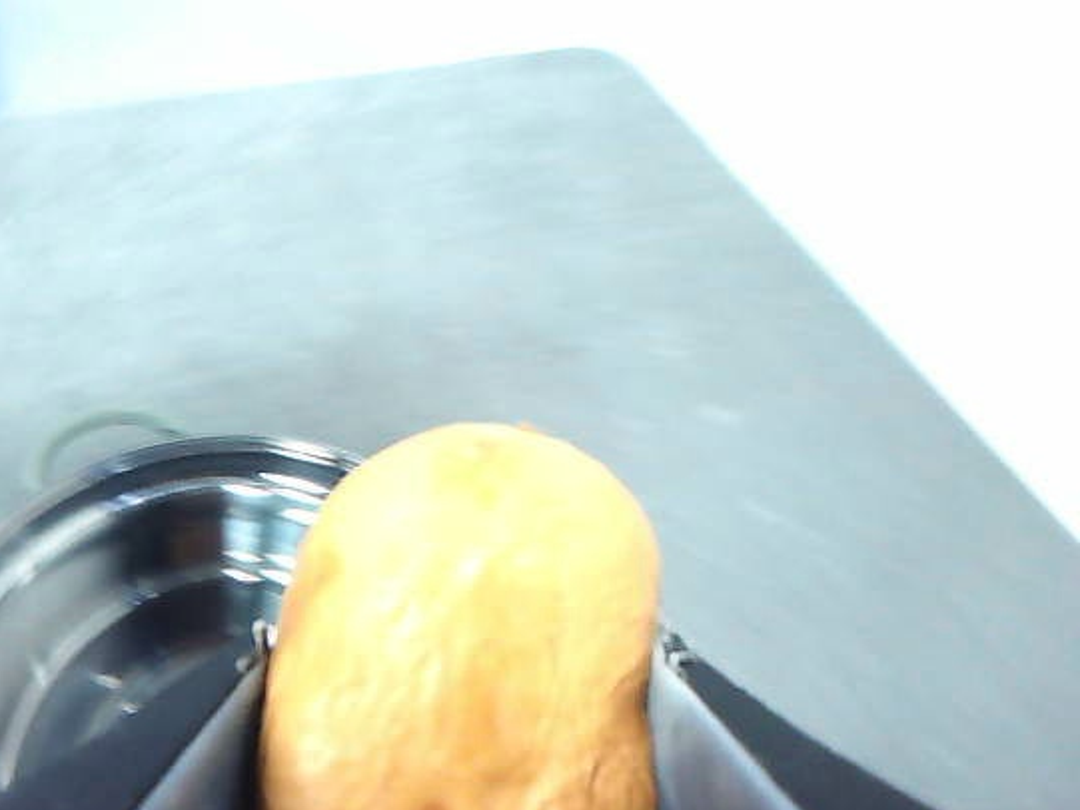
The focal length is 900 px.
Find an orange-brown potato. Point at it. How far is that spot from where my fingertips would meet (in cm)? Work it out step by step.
Where the fingertips would meet: at (456, 649), depth ≈ 13.4 cm
Orange-brown potato: at (456, 729), depth ≈ 10.6 cm
Forward = object depth - fingertip depth = 10.6 - 13.4 = -2.8 cm
Right of the fingertips ≈ 0.0 cm
Down from the fingertips ≈ 0.4 cm
Total distance = √(forward² + right² + down²) = √((-2.8)² + 0.0² + 0.4²) = 2.8 cm
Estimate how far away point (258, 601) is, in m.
0.430
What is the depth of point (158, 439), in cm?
54.1
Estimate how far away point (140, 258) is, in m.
0.615
